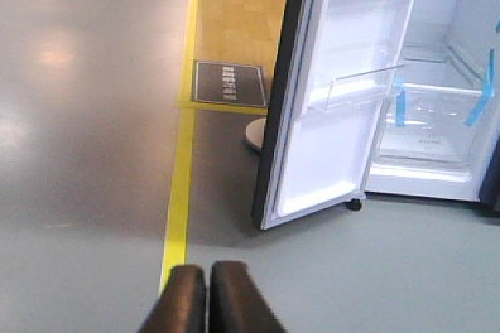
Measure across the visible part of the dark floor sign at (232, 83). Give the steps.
Actual span ≈ 28.5 cm
Endpoints: (193, 80), (262, 86)
Span in the image = √((262 − 193)² + (86 − 80)²) = 69 px
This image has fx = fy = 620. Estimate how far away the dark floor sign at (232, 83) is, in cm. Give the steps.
Depth = focal length × actual span / span in the image = 620 × 28.5 / 69 = 256.1 cm
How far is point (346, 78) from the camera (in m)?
1.494
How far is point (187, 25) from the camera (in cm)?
317.9
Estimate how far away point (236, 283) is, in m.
0.109
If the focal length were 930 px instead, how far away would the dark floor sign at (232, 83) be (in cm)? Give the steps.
Depth = focal length × actual span / span in the image = 930 × 28.5 / 69 = 384.1 cm
